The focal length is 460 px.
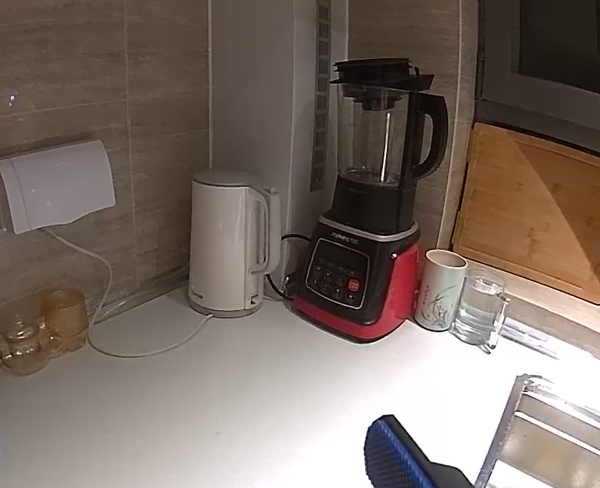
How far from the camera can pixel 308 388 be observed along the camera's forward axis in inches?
26.14

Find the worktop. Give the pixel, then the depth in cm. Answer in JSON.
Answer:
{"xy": [160, 410], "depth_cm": 57.6}

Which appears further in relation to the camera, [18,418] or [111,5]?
[111,5]

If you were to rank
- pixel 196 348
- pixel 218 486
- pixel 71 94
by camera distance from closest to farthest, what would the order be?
1. pixel 218 486
2. pixel 71 94
3. pixel 196 348

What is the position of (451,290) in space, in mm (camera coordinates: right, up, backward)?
(290, -79, -829)

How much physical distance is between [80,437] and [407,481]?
54.5 centimetres

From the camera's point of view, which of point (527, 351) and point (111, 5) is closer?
point (111, 5)

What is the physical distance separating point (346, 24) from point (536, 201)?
1.769 ft

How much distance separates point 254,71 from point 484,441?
0.73 m

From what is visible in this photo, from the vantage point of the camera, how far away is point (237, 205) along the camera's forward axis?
30.15 inches

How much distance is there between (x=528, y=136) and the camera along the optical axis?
2.920 ft

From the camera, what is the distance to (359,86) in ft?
2.39

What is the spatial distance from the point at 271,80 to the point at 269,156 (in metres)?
0.14

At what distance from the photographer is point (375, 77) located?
2.306 feet

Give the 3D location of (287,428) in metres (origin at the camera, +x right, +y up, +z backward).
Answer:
(-0.009, -0.245, -0.577)

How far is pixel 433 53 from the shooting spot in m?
0.81

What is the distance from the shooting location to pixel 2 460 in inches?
16.84

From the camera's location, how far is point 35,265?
0.64 metres
